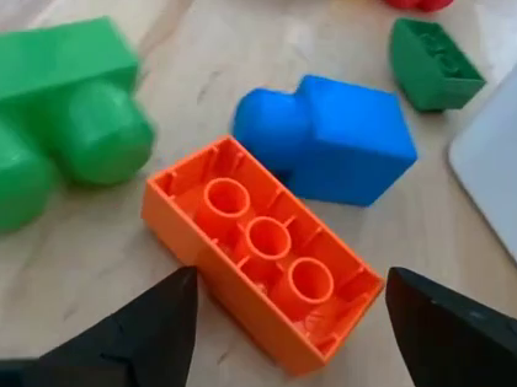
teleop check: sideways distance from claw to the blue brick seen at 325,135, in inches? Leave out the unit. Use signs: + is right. 0.4
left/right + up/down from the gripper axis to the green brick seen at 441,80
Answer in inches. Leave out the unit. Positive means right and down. 3.0, -2.0
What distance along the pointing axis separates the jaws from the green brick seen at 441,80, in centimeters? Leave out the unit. 10.2
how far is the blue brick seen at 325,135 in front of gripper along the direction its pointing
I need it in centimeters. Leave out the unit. 3.4
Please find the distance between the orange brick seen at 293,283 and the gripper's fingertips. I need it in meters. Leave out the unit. 0.003
